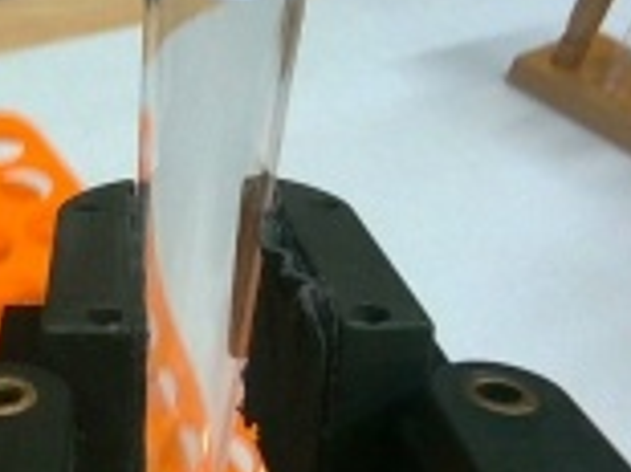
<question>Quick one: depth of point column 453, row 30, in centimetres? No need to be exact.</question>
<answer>~52cm</answer>
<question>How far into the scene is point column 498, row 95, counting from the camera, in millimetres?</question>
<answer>~466mm</answer>
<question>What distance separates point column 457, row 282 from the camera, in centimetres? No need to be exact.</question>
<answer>~35cm</answer>
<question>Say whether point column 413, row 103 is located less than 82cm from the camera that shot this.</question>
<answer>yes</answer>
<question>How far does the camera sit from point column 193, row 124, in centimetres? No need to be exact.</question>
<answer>~7cm</answer>
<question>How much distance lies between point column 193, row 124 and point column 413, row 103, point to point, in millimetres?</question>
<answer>~380mm</answer>
